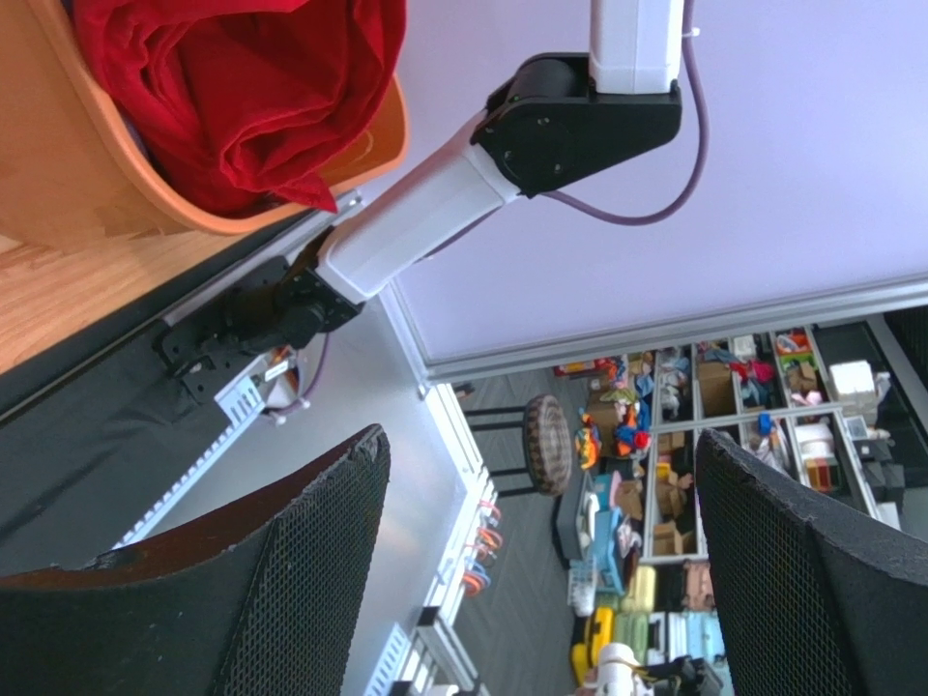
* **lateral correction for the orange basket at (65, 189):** left
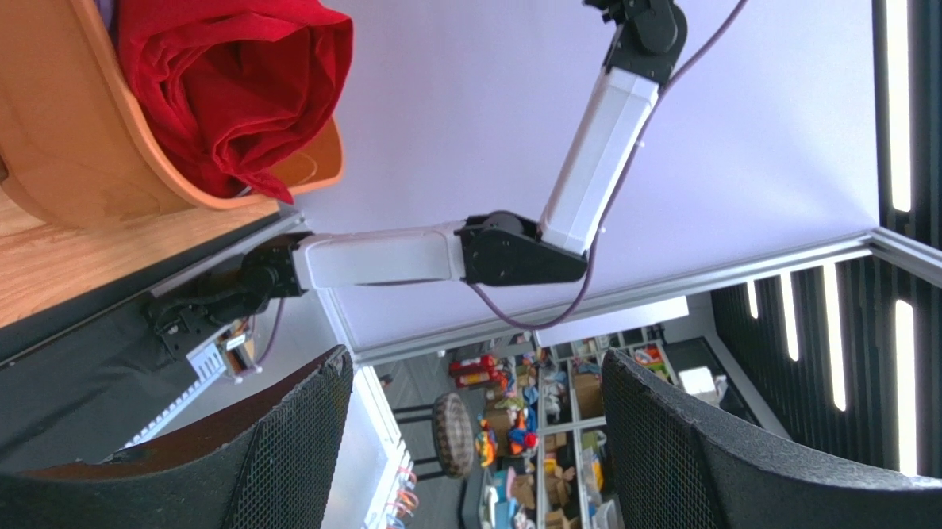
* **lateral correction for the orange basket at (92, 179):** left
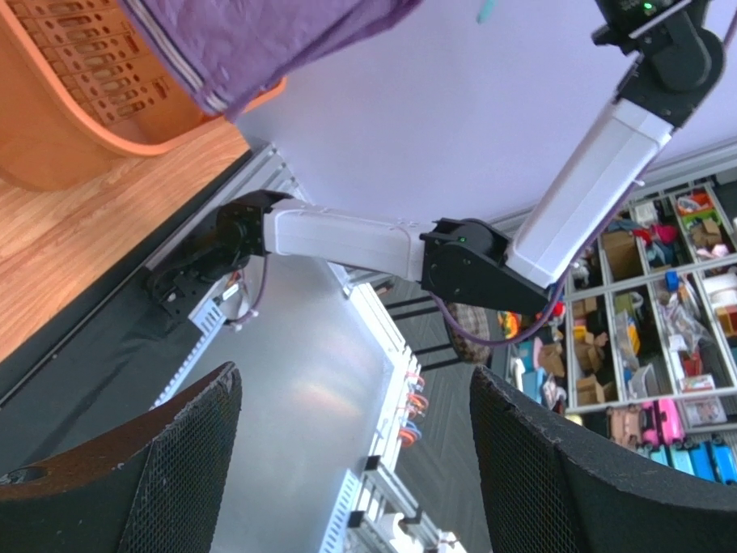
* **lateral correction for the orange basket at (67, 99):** left
